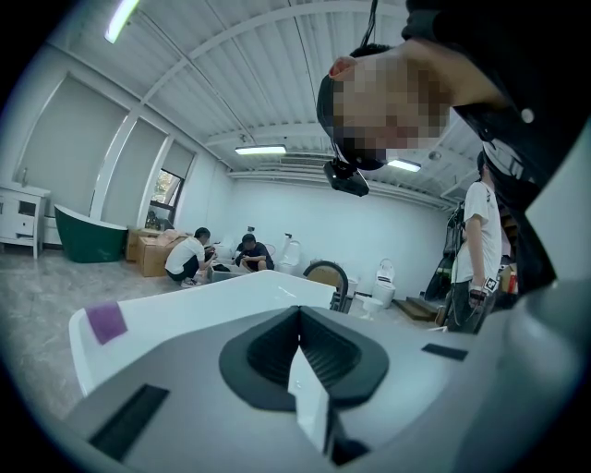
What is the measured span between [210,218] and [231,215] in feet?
2.309

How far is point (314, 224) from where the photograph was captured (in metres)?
3.527

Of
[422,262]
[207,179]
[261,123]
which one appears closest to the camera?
[261,123]

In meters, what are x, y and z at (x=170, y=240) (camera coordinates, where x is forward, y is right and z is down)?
(1.702, -1.944, 0.062)

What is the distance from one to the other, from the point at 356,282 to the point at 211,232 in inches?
159.58

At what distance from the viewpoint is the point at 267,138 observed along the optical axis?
8.366 feet

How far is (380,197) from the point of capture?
3.160 m

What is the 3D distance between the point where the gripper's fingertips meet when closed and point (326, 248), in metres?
3.380

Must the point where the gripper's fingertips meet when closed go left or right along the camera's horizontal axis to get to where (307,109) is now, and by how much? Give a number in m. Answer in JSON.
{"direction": "right", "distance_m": 0.157}

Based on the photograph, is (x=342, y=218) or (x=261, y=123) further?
(x=342, y=218)

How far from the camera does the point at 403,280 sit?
287.6cm

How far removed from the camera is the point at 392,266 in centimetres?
297.0

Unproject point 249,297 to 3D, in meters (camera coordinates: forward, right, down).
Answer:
(1.118, -0.412, 0.533)

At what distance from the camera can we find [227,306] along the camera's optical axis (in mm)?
841

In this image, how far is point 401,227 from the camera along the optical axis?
298.9 centimetres

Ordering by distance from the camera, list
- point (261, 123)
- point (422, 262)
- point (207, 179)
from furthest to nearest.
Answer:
point (207, 179)
point (422, 262)
point (261, 123)

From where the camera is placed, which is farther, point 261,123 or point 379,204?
point 379,204

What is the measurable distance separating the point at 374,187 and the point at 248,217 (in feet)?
11.337

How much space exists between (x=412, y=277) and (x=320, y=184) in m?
3.361

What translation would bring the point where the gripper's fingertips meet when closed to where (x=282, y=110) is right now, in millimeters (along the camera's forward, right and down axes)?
(1689, -254, -2108)

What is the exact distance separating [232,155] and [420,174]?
4725mm

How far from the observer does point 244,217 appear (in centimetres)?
404.7

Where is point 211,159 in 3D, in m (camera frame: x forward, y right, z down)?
(3.206, -2.385, -2.143)

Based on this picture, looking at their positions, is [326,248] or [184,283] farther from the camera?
[326,248]

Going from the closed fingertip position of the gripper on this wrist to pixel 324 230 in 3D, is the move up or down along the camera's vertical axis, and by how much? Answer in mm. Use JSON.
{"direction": "up", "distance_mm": 208}

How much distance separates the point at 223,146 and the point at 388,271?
508.7 centimetres

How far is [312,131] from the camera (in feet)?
6.474
